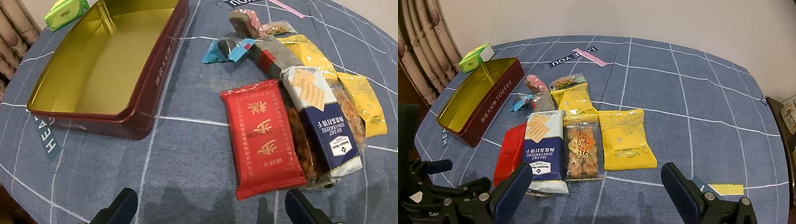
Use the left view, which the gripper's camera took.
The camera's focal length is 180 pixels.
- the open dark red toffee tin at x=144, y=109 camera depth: 15.1 centimetres
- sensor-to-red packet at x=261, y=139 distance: 15.2 centimetres
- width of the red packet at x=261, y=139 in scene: 5.5 centimetres
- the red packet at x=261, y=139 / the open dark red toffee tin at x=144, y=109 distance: 10.6 centimetres
